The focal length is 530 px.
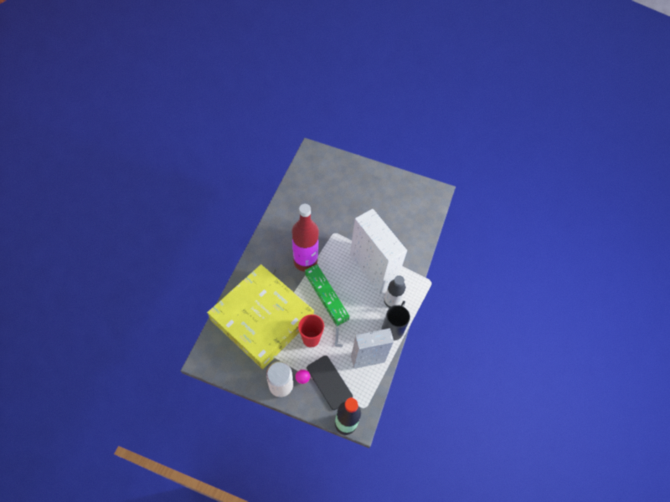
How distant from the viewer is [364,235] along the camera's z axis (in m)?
1.510

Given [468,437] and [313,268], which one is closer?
[313,268]

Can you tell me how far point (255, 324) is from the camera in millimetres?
1507

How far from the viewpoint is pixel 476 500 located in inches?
85.31

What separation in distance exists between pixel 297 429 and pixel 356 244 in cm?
105.0

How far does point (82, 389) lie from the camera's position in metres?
2.312

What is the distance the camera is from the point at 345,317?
1.561 meters

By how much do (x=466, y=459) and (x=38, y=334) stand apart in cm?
196.9

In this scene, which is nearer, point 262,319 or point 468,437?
point 262,319

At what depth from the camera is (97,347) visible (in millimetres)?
2404

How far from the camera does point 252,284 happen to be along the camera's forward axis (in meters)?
1.565

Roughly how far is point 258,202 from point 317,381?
1502mm

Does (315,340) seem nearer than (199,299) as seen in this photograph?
Yes

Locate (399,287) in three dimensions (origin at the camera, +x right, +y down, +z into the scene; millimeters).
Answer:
(184, 103, 1511)

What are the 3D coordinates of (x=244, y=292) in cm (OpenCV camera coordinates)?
(-26.2, 12.1, 155.2)

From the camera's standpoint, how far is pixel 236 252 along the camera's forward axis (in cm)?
266.8

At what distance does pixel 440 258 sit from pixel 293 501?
1320mm

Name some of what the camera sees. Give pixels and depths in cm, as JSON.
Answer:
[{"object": "bottle", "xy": [394, 291], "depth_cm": 152.3}, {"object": "phone", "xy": [329, 381], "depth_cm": 149.4}, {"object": "box", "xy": [371, 348], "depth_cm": 138.4}]
